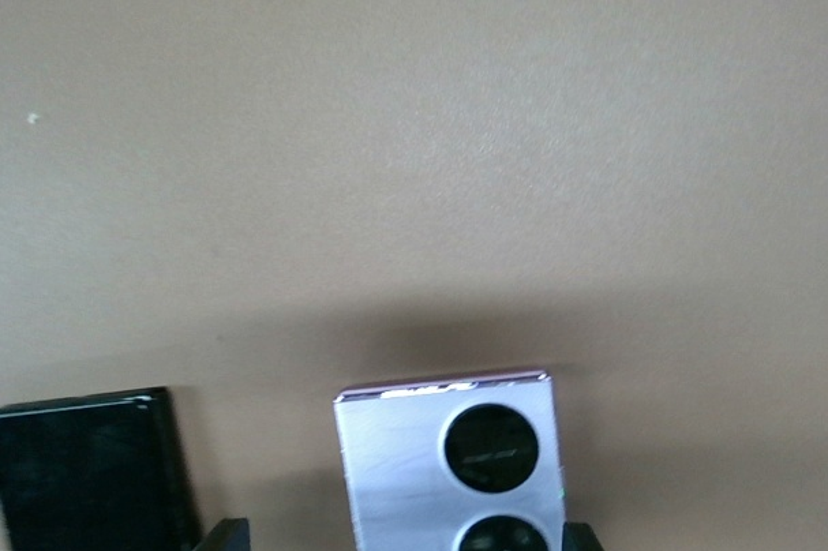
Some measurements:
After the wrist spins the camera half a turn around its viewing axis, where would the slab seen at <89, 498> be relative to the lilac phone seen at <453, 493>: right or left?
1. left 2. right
2. right
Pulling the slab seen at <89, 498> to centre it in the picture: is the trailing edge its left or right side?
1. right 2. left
2. left
